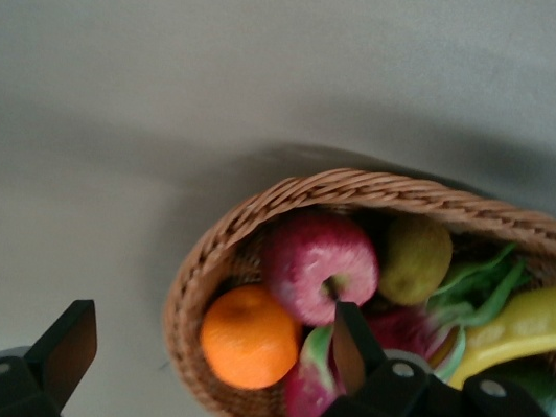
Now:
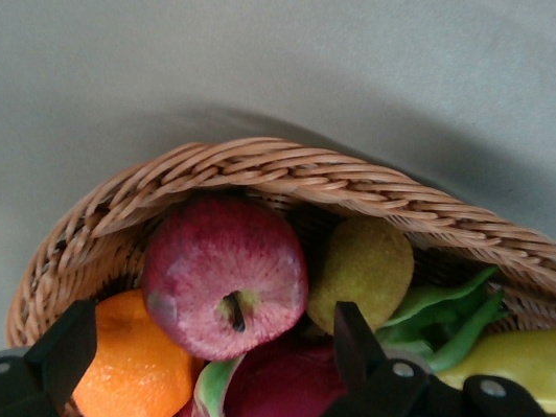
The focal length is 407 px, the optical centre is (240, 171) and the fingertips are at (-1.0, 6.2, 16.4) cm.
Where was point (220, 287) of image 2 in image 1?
[322, 274]
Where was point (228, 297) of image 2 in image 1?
[326, 280]
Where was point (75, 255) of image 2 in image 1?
[212, 264]
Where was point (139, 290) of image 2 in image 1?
[248, 285]
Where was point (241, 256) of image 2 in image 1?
[334, 251]
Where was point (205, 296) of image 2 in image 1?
[312, 281]
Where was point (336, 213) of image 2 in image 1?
[387, 214]
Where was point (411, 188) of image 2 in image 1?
[444, 193]
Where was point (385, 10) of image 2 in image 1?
[408, 62]
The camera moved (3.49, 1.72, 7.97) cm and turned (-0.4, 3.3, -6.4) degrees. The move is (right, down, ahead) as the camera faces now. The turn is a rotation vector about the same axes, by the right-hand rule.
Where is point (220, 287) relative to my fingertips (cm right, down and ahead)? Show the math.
Same point in image 1: (322, 274)
Lens distortion: small
Corrected for the turn = (322, 274) rotated by (0.4, -3.3, 6.4) degrees = (286, 277)
Parallax in x = 286 − 220 = 66 px
Pixels from centre = 286 − 240 = 46 px
Depth = (focal length × move right − pixels from centre × move ahead) / parallax = (407 × 3.49 − 46 × 7.97) / 66 = (1420.43 − 366.62) / 66 = 1053.81 / 66 = 16.0 cm
Right of the camera = (x − centre x) × depth / focal length = (220 − 240) × 16.0 / 407 = -0.8 cm
Down from the camera = (y − centre y) × depth / focal length = (287 − 171) × 16.0 / 407 = 4.6 cm
From the fingertips = (right, down, depth) − fingertips = (-0.8, 4.6, 16.0) − (-1.0, 6.2, 16.4) = (0.2, -1.6, -0.4) cm
Between the fingers? maybe
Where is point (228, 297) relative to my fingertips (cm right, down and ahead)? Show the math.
Same point in image 1: (326, 280)
Lens distortion: small
Corrected for the turn = (326, 280) rotated by (0.4, -3.3, 6.4) degrees = (289, 283)
Parallax in x = 289 − 228 = 61 px
Pixels from centre = 289 − 240 = 49 px
Depth = (focal length × move right − pixels from centre × move ahead) / parallax = (407 × 3.49 − 49 × 7.97) / 61 = (1420.43 − 390.53) / 61 = 1029.9 / 61 = 16.9 cm
Right of the camera = (x − centre x) × depth / focal length = (228 − 240) × 16.9 / 407 = -0.5 cm
Down from the camera = (y − centre y) × depth / focal length = (297 − 171) × 16.9 / 407 = 5.2 cm
From the fingertips = (right, down, depth) − fingertips = (-0.5, 5.2, 16.9) − (-1.0, 6.2, 16.4) = (0.5, -1.0, 0.5) cm
Between the fingers? maybe
